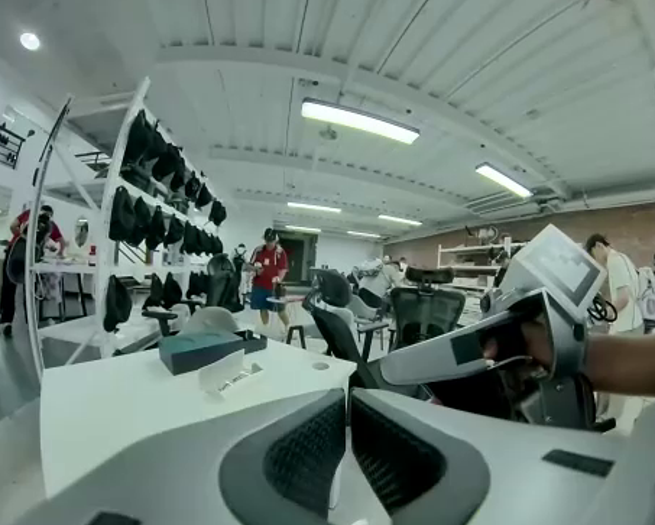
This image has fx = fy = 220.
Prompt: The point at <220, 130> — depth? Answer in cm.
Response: approx. 278.8cm

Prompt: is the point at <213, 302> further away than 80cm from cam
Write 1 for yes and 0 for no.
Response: 1

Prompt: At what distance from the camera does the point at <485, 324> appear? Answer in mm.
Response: approx. 126mm

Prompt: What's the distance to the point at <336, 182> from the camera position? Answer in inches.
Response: approx. 169.5in

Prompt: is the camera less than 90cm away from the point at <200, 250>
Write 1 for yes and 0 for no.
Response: 0

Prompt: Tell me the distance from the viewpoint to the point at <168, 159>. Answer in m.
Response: approx. 1.192m

